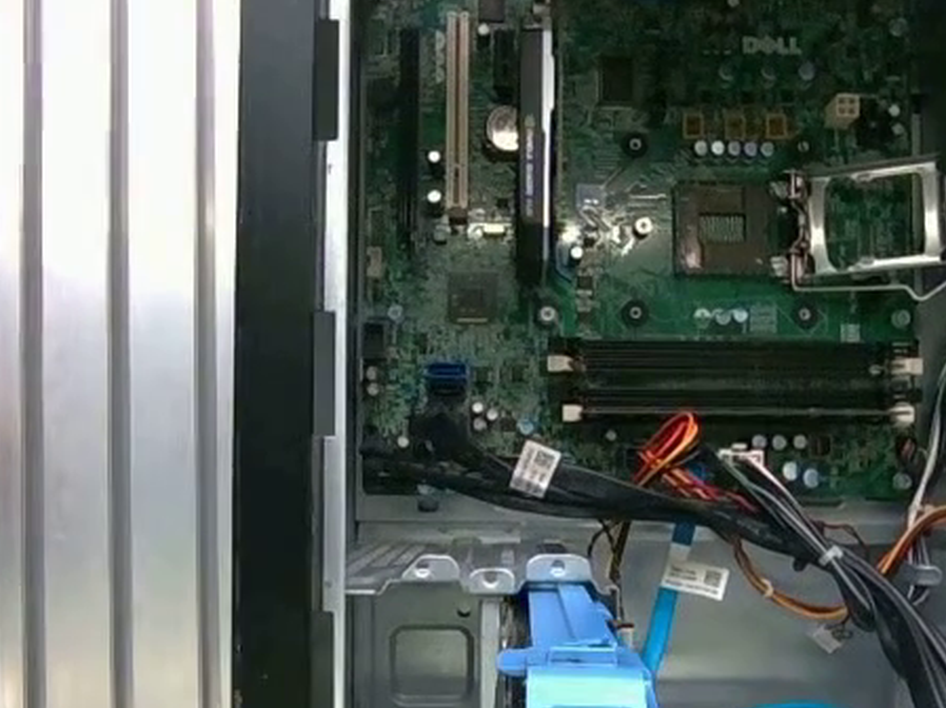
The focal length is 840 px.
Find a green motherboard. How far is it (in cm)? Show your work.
Position in the image: (696, 91)
Opposite edges: (631, 450), (640, 1)
Size in the image = sqrt((640 - 631)^2 + (450 - 1)^2) = 449 px
Real size: about 20.0 cm
Distance = focal length * real size / size in the image = 840 * 20.0 / 449 = 37.4 cm
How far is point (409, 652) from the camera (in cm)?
37.4
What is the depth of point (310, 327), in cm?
20.7
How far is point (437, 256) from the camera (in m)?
0.36
